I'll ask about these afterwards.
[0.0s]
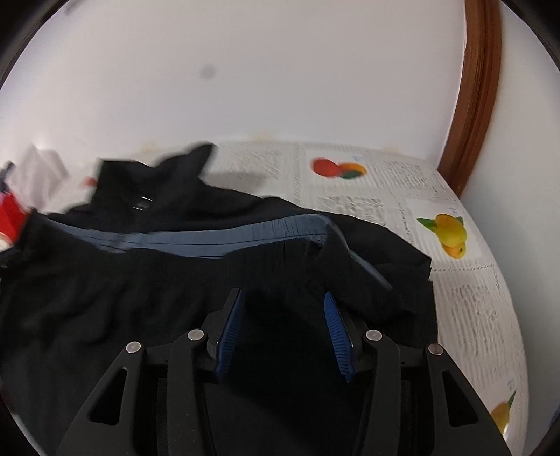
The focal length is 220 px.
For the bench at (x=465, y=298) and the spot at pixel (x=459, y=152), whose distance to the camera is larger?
spot at pixel (x=459, y=152)
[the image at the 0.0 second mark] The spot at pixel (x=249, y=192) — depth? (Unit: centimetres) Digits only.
25.2
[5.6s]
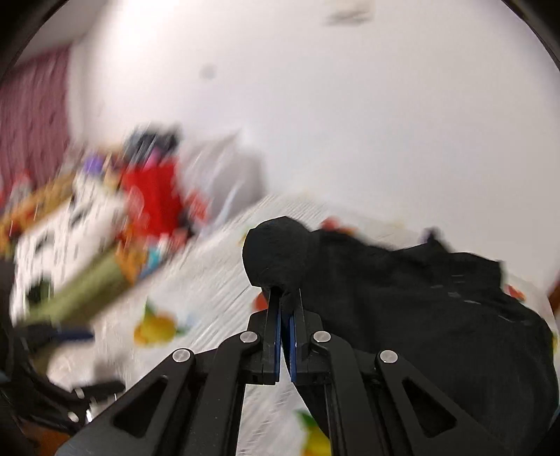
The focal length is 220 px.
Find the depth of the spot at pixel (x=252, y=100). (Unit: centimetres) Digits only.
52.5
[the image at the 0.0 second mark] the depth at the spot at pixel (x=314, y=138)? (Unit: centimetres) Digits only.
34.3
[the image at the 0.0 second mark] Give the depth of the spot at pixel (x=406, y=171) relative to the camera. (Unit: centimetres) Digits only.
29.9
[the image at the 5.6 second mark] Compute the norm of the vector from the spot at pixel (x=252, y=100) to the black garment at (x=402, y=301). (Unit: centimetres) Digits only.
60.2
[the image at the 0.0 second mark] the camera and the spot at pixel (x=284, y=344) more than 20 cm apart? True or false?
False.
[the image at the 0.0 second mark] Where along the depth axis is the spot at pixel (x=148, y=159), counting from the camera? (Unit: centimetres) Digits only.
32.5
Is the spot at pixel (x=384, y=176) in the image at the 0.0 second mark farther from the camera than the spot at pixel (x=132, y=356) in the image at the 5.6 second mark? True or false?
True.
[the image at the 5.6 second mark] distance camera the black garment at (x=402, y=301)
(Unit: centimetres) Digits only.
25.1
